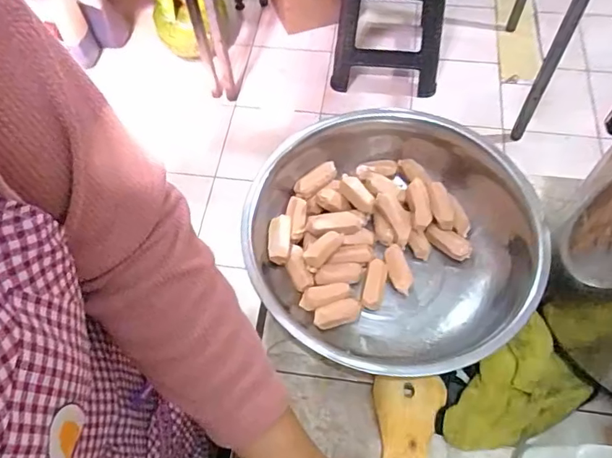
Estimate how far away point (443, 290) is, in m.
0.432
